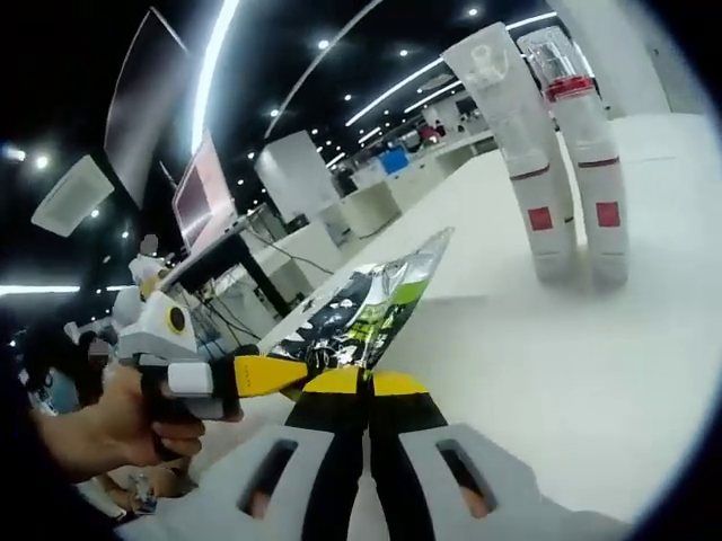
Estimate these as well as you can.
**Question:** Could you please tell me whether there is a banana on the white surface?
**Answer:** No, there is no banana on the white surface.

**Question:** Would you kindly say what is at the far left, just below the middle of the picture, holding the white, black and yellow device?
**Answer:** It is a person's hand.

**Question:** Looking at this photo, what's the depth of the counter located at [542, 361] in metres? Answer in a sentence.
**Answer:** The range from the camera to the counter located at [542, 361] is 0.10 m.

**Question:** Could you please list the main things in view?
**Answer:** In view are a gripper with yellow tips, a shiny packet, two clear and white containers with red squares, a white table, a person's hand holding a device, a screen, and ceiling lights.

